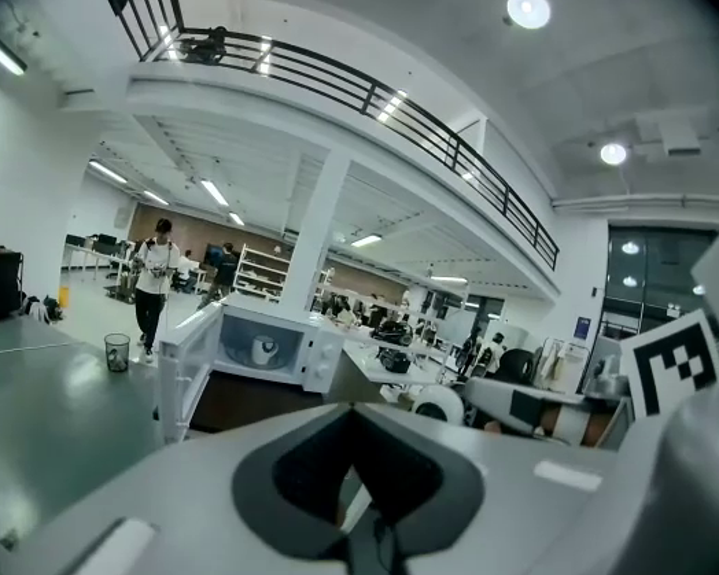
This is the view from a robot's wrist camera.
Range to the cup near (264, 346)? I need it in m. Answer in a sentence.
The cup near (264, 346) appears at a camera distance of 0.63 meters.

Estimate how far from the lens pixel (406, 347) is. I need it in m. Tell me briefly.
The camera's distance to pixel (406, 347) comes out to 2.19 meters.

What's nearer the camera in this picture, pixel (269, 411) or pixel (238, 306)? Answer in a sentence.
Between pixel (269, 411) and pixel (238, 306), the lens is nearest to pixel (269, 411).

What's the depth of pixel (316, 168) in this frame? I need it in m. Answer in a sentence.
In this image, the depth of pixel (316, 168) is roughly 2.45 meters.

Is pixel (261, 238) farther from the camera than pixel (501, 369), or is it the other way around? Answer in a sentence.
Out of pixel (261, 238) and pixel (501, 369), the one further from the camera is pixel (261, 238).

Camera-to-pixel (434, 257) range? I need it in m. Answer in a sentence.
From the viewpoint of this photo, pixel (434, 257) is 4.69 meters away.

